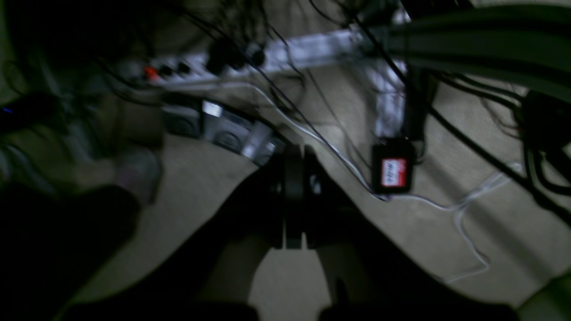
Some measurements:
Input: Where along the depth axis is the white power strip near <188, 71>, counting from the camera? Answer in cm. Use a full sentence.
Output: The white power strip near <188, 71> is at a depth of 51.3 cm.
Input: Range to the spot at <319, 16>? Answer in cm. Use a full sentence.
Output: The camera sees the spot at <319, 16> at a depth of 50.7 cm.
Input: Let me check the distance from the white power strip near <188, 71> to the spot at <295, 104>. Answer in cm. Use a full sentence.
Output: The distance from the white power strip near <188, 71> to the spot at <295, 104> is 25.9 cm.
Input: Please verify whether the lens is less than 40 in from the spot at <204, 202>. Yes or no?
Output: Yes
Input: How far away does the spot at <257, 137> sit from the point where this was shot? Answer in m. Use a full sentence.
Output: The z-distance from the camera to the spot at <257, 137> is 0.626 m.
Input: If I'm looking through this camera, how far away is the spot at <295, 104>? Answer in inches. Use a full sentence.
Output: The spot at <295, 104> appears at a camera distance of 24.5 in.
